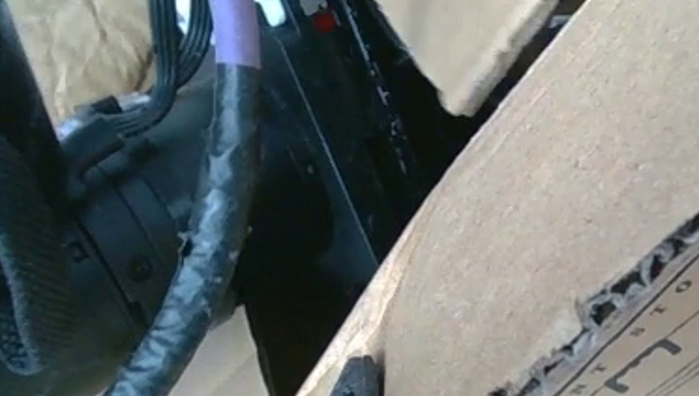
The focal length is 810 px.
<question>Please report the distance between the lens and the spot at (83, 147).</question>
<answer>About 187mm</answer>
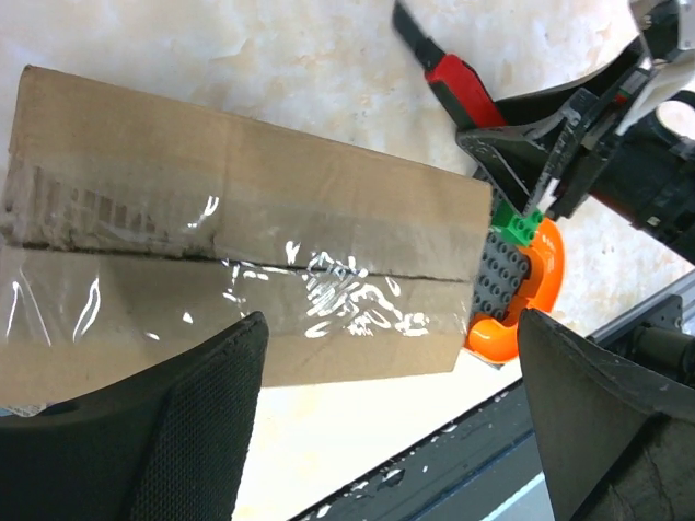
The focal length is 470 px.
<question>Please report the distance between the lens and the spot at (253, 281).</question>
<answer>About 164mm</answer>
